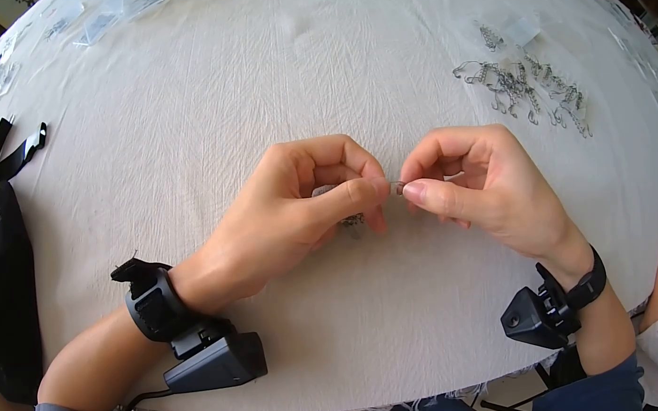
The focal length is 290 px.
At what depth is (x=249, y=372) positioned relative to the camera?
0.137 meters

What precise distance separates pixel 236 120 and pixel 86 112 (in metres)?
0.199

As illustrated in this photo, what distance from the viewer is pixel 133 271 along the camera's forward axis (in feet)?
0.447

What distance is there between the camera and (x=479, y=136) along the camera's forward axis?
0.471 ft

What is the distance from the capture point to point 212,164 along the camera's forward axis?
213mm

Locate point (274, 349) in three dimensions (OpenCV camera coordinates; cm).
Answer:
(-3.7, 9.8, 17.9)

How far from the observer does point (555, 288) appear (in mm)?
147

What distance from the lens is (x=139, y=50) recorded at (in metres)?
0.248

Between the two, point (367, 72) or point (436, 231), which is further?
point (367, 72)

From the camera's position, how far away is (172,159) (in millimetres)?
214

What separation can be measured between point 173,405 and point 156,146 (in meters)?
0.217

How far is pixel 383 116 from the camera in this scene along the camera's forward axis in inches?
8.91

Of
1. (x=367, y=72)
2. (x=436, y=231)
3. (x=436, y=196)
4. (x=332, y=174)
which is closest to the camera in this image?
(x=436, y=196)

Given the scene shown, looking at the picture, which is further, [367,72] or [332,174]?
[367,72]

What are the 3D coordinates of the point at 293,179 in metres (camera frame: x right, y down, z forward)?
(-0.019, -0.014, 0.155)

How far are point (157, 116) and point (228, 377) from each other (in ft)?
0.741

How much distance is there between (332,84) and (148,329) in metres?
0.226

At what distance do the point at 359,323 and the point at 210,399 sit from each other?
12.7 cm

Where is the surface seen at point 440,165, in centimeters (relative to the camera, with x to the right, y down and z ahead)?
(7.3, -2.7, 18.1)

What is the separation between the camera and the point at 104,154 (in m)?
0.215

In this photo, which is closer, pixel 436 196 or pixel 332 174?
pixel 436 196

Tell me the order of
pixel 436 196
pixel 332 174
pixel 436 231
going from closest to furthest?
pixel 436 196, pixel 332 174, pixel 436 231

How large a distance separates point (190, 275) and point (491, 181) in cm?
17.2
